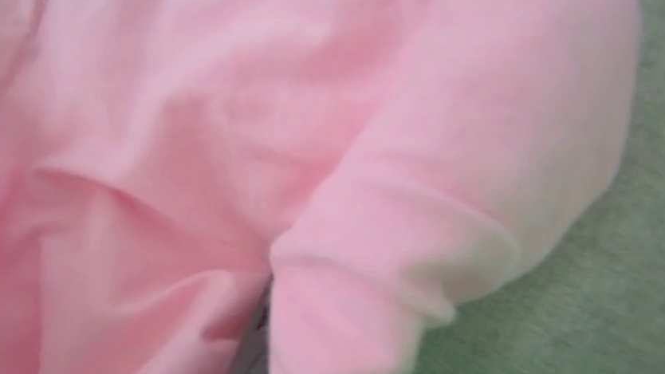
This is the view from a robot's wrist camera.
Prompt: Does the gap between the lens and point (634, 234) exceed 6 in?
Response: no

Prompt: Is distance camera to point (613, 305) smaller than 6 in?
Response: yes

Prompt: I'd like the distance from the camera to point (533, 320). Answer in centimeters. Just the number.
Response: 8.6

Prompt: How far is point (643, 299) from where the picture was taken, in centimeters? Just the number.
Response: 8.3

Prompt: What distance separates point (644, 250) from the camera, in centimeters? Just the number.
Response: 8.6

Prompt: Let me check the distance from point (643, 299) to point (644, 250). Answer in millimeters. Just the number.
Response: 10

